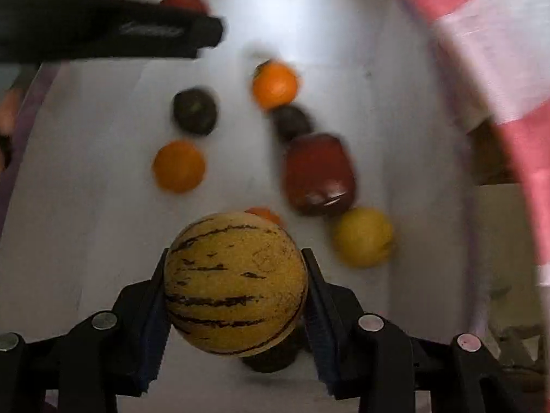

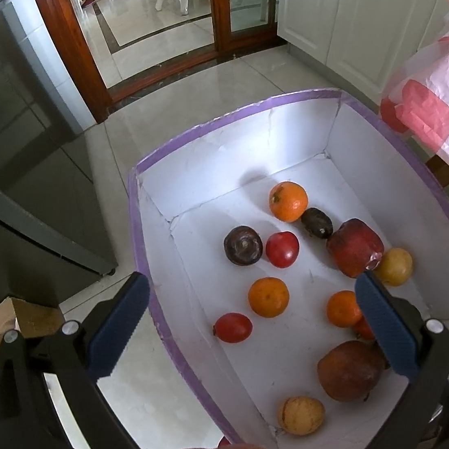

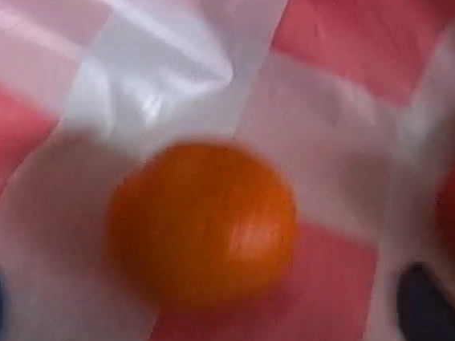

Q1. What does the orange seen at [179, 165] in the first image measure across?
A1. 4.2 centimetres

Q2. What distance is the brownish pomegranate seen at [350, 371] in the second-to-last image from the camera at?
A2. 17.5 centimetres

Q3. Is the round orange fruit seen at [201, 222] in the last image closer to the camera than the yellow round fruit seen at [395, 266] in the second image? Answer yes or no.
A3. yes

